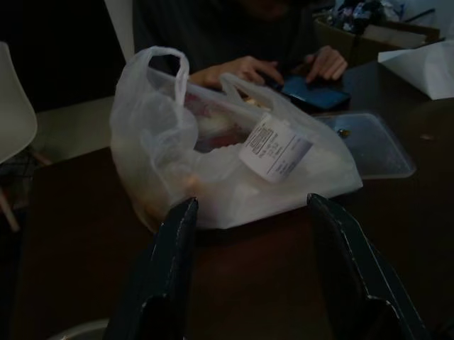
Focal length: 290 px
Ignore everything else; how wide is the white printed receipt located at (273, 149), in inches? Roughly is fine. 2 in.
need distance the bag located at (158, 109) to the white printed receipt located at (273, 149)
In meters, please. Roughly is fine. 0.13 m.
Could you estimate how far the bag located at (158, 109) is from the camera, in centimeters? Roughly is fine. 31 cm.
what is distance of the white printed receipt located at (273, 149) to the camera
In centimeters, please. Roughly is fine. 27 cm.
